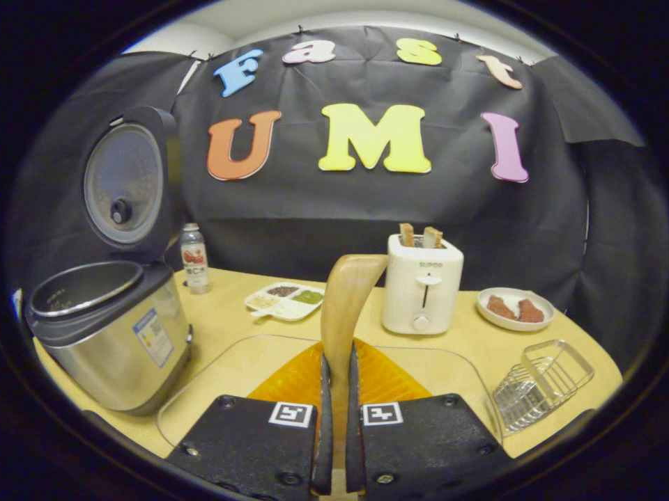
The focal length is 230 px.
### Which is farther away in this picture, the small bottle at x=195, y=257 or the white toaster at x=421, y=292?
small bottle

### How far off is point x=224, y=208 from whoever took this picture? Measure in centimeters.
72.2

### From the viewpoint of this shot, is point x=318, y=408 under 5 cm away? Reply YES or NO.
NO

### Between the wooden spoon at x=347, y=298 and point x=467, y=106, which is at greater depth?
point x=467, y=106

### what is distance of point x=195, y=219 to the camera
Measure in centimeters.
74.3

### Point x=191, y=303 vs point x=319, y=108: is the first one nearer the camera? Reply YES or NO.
YES

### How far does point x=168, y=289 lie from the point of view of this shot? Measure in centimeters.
21.6

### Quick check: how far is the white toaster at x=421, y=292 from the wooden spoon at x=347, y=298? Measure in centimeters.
26.0

